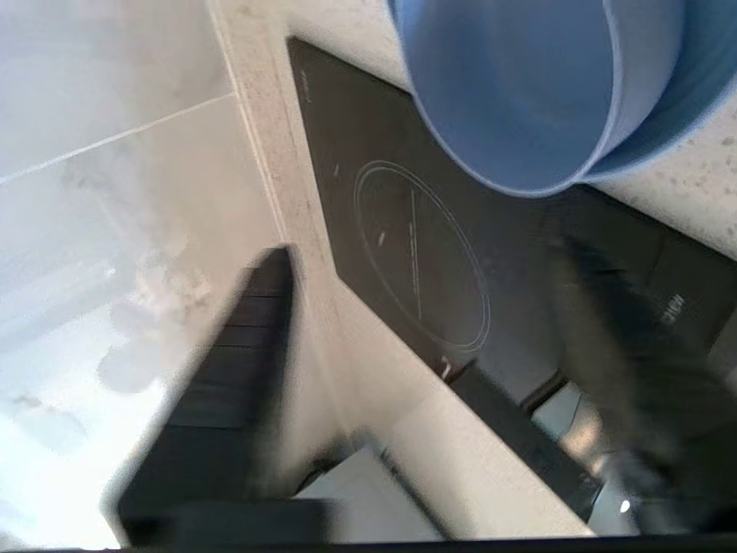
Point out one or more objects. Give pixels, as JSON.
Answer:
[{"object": "black cooktop", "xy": [427, 253]}]

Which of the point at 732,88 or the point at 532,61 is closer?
the point at 732,88

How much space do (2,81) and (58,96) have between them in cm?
3.9

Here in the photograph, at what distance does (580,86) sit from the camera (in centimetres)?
21.9

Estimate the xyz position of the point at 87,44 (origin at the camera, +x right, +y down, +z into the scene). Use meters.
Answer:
(-0.240, -0.198, 0.431)

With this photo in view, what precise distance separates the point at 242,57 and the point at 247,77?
0.020m

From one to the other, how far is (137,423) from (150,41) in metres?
0.498

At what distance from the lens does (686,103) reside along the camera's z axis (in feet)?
0.553

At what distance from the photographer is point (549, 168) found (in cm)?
21.0

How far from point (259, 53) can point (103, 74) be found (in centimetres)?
14.3

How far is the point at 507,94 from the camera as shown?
0.244 m

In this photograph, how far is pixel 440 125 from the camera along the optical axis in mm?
238

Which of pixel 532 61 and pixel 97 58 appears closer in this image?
pixel 532 61

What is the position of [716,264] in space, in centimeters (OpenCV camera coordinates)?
(14.6, -0.5, 20.4)

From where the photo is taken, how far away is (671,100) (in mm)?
175

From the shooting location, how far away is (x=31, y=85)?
424mm

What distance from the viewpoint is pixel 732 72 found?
0.495 ft
